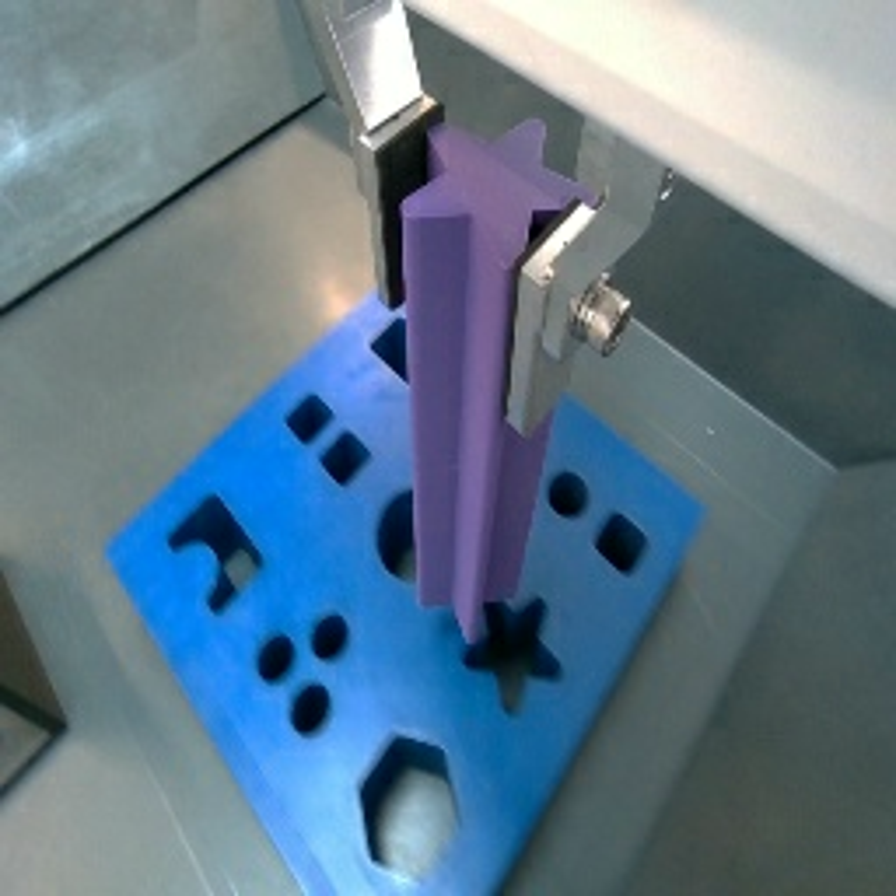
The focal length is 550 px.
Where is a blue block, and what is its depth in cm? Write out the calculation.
Location: (264, 575)
Edges: (231, 427), (568, 764)
Span in the image = √((568 - 231)² + (764 - 427)²) = 477 px
True span ≈ 22.6 cm
Distance from the camera = focal length × true span / span in the image = 550 × 22.6 / 477 = 26.1 cm
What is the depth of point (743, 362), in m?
0.369
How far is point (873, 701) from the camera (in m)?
0.226
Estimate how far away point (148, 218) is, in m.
0.501
